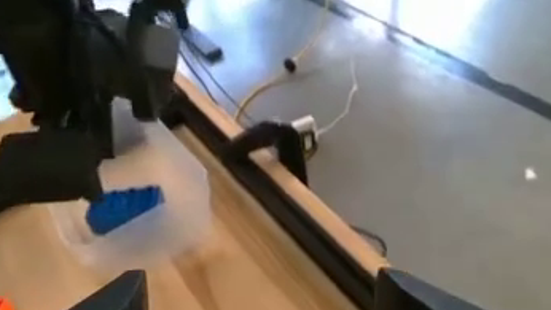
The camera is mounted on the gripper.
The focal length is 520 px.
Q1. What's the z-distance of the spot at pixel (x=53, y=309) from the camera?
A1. From the viewpoint of this photo, the spot at pixel (x=53, y=309) is 41.6 cm away.

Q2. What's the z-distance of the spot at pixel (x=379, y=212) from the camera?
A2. From the viewpoint of this photo, the spot at pixel (x=379, y=212) is 164.4 cm away.

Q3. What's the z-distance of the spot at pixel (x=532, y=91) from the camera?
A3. From the viewpoint of this photo, the spot at pixel (x=532, y=91) is 202.5 cm away.

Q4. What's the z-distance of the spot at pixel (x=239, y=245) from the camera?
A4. From the viewpoint of this photo, the spot at pixel (x=239, y=245) is 45.0 cm away.

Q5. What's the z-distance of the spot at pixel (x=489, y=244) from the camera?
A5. From the viewpoint of this photo, the spot at pixel (x=489, y=244) is 150.0 cm away.

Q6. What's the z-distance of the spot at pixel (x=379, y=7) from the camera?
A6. From the viewpoint of this photo, the spot at pixel (x=379, y=7) is 271.5 cm away.

